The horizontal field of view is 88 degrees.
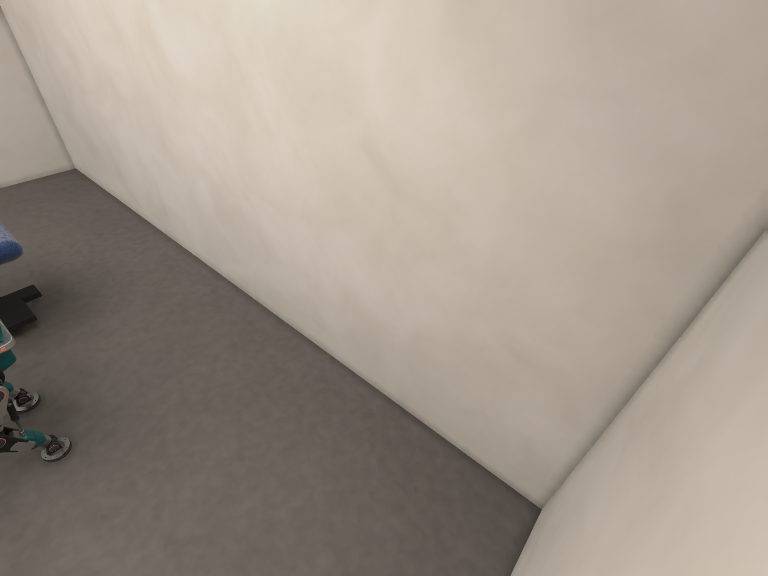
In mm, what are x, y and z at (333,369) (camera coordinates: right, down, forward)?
(-250, 403, 1970)

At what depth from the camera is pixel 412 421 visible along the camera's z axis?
178.0cm

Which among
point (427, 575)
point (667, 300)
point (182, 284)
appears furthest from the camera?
point (182, 284)

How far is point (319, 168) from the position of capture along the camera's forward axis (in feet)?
4.592

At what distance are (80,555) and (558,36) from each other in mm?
2008

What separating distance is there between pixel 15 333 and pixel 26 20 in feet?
6.565

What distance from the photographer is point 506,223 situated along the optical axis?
103.4 centimetres

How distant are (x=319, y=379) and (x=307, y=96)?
1238 millimetres

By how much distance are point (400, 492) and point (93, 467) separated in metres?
1.196

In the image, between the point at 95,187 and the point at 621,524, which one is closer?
the point at 621,524

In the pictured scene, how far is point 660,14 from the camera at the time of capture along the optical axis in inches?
26.13

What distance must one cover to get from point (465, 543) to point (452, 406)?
18.52 inches

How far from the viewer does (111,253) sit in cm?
256.1

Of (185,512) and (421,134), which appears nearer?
(421,134)

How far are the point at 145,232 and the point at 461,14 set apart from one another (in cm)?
263.7

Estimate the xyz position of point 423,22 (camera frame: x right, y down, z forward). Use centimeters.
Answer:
(9.1, -61.4, 92.1)

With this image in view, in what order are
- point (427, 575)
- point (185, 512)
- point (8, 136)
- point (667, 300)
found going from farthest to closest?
1. point (8, 136)
2. point (185, 512)
3. point (427, 575)
4. point (667, 300)

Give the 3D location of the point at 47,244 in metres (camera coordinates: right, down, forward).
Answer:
(-2.188, -0.283, 2.592)

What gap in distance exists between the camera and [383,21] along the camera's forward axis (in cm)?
98.3

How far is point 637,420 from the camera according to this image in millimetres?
842

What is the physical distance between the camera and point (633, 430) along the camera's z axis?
0.827 m

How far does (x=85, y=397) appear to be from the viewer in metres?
1.773

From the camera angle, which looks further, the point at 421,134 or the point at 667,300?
the point at 421,134
